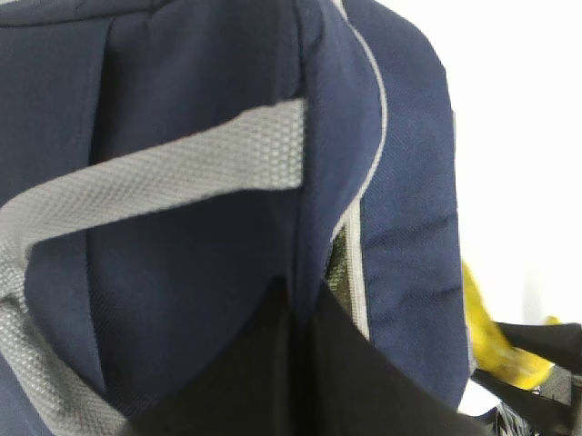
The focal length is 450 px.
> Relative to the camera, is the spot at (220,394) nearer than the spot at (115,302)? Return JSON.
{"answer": true}
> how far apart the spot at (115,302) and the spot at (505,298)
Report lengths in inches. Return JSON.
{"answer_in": 21}
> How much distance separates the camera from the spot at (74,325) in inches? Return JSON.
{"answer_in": 5}
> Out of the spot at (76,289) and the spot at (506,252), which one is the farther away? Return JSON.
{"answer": "spot at (506,252)"}
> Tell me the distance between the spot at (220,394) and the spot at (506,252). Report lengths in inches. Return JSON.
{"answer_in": 21}
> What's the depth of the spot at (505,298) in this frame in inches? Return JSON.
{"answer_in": 21}
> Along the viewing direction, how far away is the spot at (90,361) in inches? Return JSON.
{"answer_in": 5}
